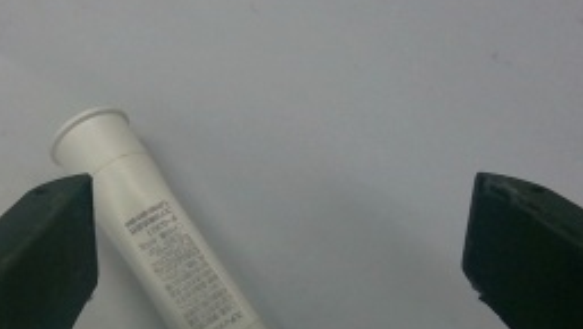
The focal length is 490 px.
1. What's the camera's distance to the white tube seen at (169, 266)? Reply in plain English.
I'd say 12.3 cm.
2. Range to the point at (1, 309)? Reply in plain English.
Approximately 5.9 cm.
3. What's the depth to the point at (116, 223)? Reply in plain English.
I'd estimate 12.7 cm.
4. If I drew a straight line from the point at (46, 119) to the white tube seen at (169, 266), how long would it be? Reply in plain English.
I get 8.0 cm.
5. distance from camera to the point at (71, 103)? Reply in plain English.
Looks like 16.8 cm.
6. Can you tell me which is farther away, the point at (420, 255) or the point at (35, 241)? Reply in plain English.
That would be the point at (420, 255).
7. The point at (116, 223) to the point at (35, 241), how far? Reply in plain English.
~5.9 cm
